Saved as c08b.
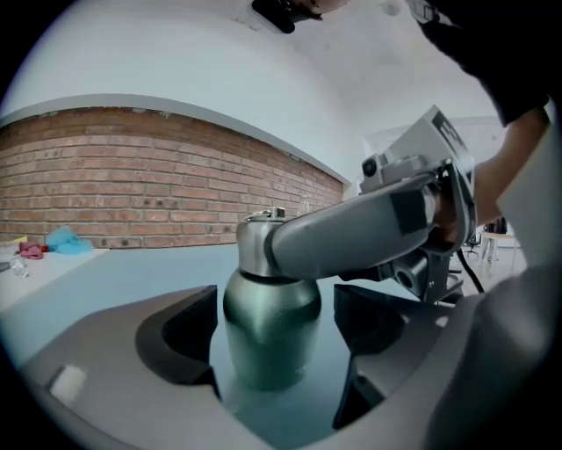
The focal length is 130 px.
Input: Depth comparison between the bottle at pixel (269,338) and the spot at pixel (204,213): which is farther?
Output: The spot at pixel (204,213)
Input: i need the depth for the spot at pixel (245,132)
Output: ~64 cm
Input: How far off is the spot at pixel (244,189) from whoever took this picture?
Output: ~73 cm
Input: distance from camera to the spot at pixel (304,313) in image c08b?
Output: ~8 cm
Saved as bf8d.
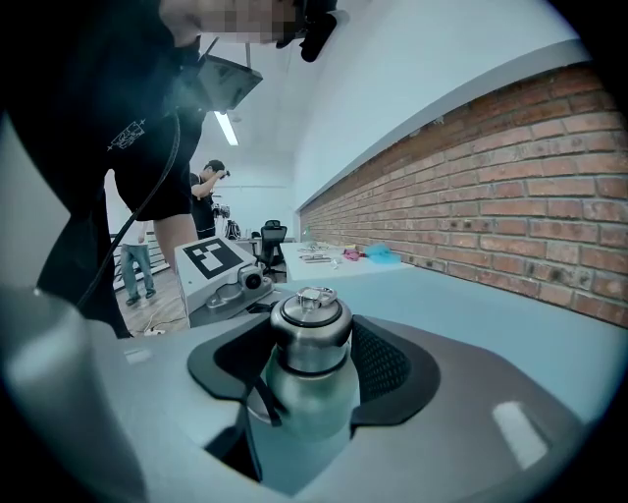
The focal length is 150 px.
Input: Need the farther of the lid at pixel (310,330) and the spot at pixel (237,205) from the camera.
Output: The spot at pixel (237,205)
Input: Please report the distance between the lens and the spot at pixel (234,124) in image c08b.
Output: ~57 cm
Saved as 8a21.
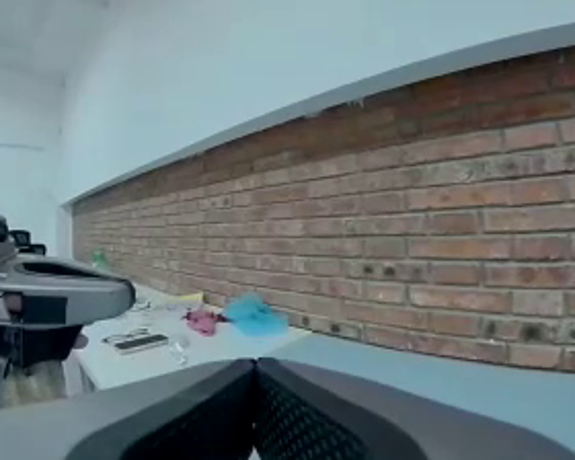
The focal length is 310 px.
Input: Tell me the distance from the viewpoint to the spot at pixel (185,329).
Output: ~89 cm
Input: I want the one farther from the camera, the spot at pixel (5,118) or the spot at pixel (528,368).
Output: The spot at pixel (5,118)
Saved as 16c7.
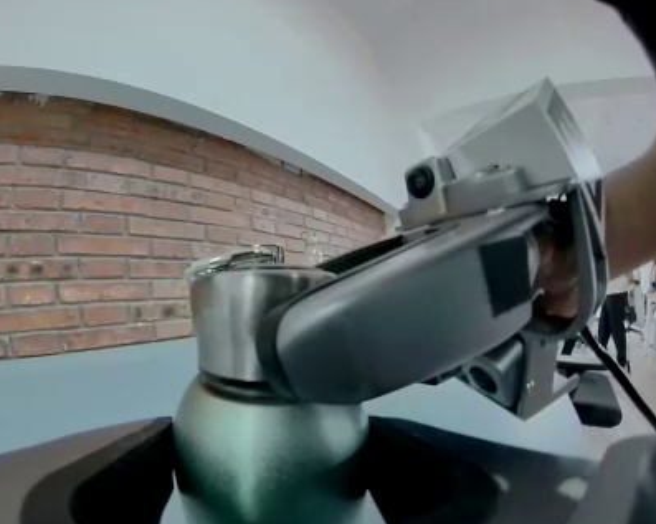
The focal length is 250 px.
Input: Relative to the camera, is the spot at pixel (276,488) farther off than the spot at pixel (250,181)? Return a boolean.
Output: False
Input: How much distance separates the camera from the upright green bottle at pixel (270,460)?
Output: ~7 cm
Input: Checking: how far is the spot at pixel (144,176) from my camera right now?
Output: ~56 cm
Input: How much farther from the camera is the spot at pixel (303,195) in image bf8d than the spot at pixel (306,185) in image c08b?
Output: 141 cm
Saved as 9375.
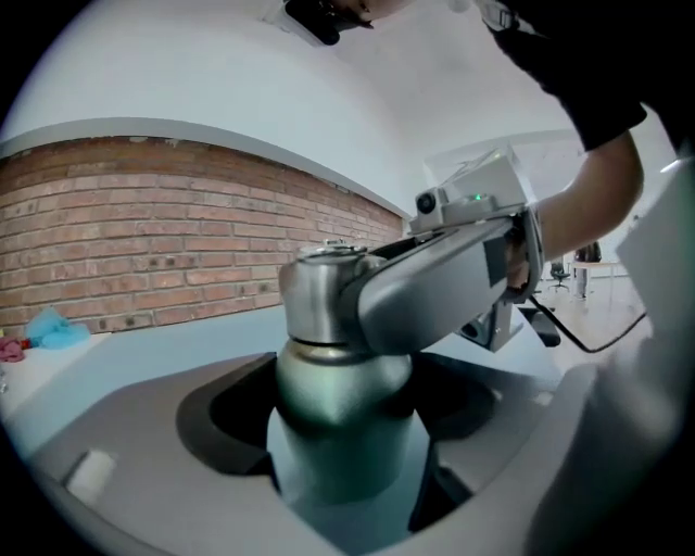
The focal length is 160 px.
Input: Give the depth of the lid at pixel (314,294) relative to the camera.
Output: ~7 cm
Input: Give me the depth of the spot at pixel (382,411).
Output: ~7 cm
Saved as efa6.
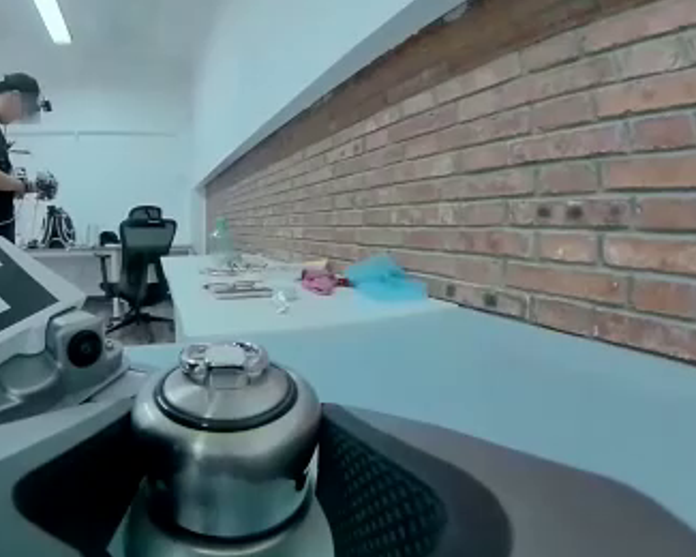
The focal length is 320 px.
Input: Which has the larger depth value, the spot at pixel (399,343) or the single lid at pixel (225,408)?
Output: The spot at pixel (399,343)
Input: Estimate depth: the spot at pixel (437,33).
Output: ~69 cm
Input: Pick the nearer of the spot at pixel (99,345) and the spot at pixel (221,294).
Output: The spot at pixel (99,345)
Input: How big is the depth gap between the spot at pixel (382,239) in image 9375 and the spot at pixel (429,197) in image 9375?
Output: ~120 cm
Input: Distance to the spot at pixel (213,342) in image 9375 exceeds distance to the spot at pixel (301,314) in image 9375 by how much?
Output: ~21 cm
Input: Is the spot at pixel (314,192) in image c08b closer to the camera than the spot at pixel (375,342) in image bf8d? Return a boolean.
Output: False
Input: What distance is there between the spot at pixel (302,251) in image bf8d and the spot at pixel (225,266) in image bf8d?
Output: ~99 cm
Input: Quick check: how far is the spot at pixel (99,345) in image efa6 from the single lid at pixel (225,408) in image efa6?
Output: ~10 cm
